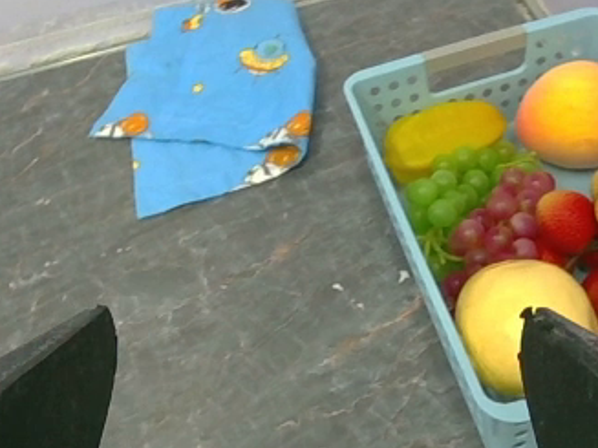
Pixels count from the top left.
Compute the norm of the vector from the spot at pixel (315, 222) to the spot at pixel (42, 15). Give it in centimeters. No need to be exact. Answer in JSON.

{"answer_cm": 44}

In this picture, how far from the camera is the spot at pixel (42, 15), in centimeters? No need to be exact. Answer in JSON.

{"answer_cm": 79}

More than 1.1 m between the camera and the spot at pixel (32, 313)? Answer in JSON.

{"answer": false}

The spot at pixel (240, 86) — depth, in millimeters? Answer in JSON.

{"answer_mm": 666}

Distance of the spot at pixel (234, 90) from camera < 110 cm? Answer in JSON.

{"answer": true}

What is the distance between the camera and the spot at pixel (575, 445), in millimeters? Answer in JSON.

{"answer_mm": 116}

